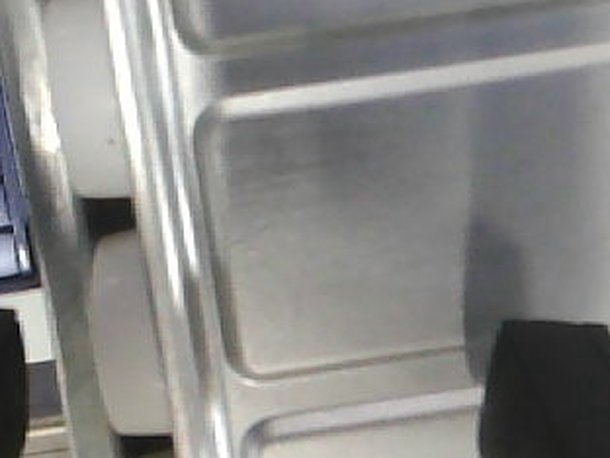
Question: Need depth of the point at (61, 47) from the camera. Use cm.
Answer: 14.0 centimetres

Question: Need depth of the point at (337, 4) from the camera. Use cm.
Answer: 12.4 centimetres

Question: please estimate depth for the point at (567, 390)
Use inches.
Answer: 4.0 inches

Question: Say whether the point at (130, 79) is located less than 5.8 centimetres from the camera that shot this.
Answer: No

